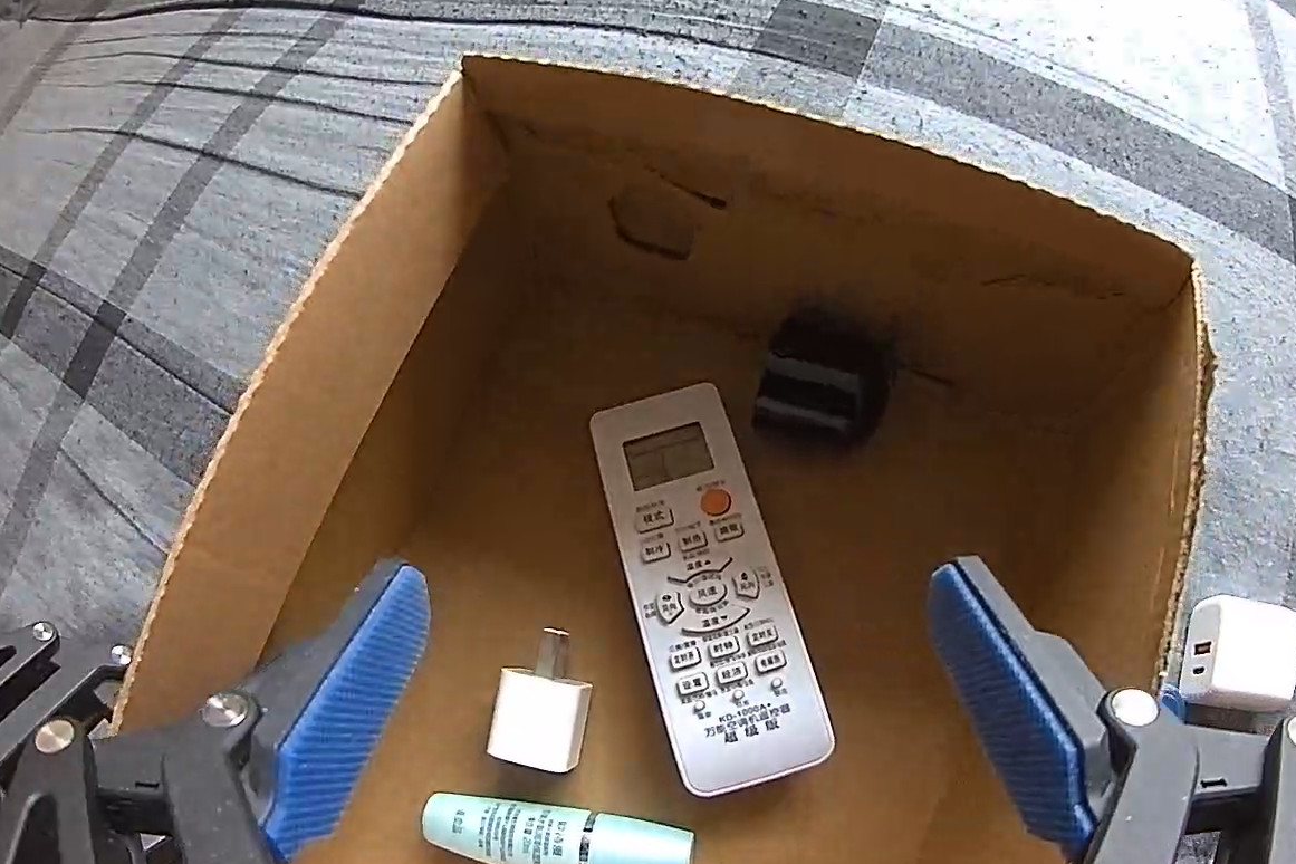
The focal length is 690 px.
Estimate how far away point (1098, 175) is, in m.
0.286
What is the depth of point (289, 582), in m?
0.162
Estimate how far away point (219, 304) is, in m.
0.287
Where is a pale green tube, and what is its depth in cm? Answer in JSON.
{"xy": [560, 840], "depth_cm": 17.2}
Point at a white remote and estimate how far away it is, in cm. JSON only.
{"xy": [706, 583], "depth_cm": 20.7}
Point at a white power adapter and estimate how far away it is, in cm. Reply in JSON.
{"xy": [1242, 652], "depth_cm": 18.1}
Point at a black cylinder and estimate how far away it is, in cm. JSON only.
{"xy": [824, 384], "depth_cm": 21.9}
